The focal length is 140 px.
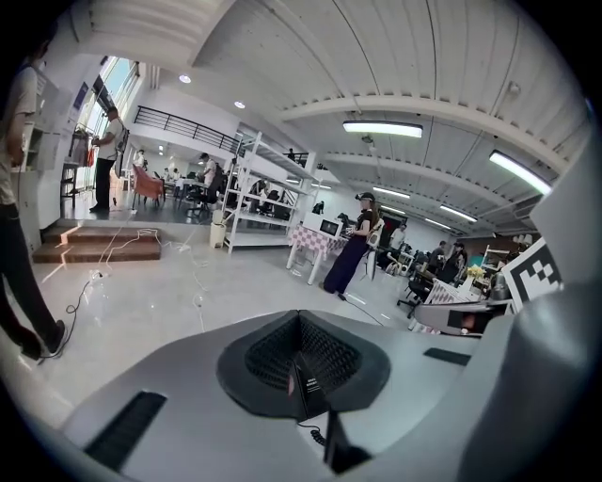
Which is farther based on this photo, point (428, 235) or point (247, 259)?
point (428, 235)

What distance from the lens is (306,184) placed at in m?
3.631

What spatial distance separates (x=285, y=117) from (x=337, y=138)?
1.270 meters

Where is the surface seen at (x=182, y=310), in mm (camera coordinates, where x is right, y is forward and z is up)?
(-933, 925, -558)

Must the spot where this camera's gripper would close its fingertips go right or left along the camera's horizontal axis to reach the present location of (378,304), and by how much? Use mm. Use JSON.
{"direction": "right", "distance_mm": 1330}

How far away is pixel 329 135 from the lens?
8.879 feet

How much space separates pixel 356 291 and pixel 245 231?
2526mm

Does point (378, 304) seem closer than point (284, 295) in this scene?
No

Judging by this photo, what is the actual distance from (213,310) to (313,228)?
1.561m

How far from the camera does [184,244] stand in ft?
6.272

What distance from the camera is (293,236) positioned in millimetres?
2226

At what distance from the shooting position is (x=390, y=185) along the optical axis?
419.5cm

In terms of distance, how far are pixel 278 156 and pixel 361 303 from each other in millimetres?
2800

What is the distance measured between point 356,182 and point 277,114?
351.1 centimetres

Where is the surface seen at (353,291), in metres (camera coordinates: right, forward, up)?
(0.974, 2.240, -0.826)

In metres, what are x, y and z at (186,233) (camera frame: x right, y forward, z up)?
(-1.797, 2.002, 0.147)

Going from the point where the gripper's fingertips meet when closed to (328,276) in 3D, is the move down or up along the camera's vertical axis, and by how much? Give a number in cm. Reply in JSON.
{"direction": "down", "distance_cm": 42.3}

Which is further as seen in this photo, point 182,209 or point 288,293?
point 182,209

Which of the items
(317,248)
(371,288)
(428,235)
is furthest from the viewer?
(428,235)

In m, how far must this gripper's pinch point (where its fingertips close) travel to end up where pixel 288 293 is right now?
1.698

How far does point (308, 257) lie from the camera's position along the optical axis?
3.232 metres

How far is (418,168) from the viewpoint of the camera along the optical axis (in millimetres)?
2379

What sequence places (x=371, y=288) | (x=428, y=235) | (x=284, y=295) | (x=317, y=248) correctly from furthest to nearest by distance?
(x=428, y=235)
(x=371, y=288)
(x=317, y=248)
(x=284, y=295)

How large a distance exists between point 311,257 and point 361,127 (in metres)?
2.685

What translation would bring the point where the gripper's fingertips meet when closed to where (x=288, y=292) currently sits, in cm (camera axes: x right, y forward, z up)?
(-10.2, 161.7, -57.1)

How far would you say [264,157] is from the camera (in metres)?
2.534

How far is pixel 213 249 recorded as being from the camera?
6.945ft
